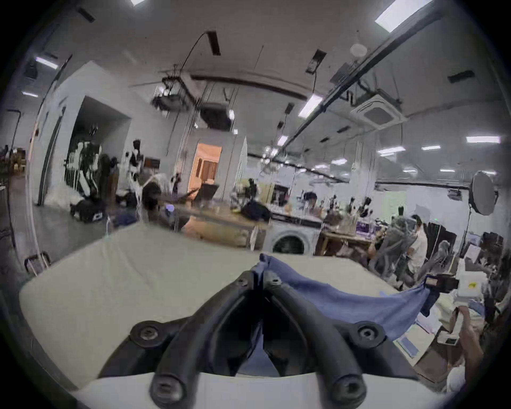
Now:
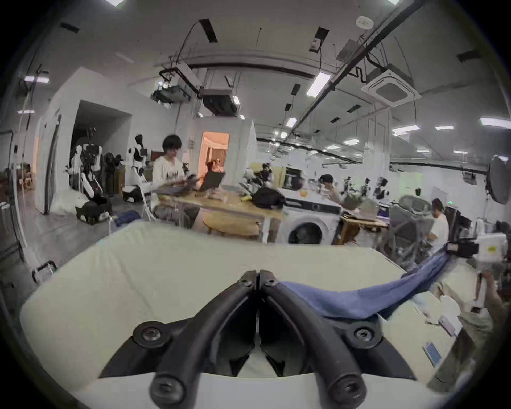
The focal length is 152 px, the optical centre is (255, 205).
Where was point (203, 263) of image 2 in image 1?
[199, 263]
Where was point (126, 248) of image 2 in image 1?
[130, 246]
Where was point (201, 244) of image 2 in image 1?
[196, 247]
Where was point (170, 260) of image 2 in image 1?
[171, 258]
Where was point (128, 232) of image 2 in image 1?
[130, 232]
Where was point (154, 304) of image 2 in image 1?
[160, 291]
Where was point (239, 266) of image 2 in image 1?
[229, 267]
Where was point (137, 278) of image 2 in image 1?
[143, 270]
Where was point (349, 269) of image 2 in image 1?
[326, 275]
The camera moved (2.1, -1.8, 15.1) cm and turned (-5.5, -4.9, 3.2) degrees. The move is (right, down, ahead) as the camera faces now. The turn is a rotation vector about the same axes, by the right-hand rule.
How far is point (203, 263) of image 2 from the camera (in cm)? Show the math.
Same point in image 1: (199, 263)
Lens distortion: too large to triangulate
Depth ≈ 64.0 cm
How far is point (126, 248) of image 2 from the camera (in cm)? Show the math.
Same point in image 1: (130, 246)
Lens distortion: too large to triangulate
Depth ≈ 54.6 cm
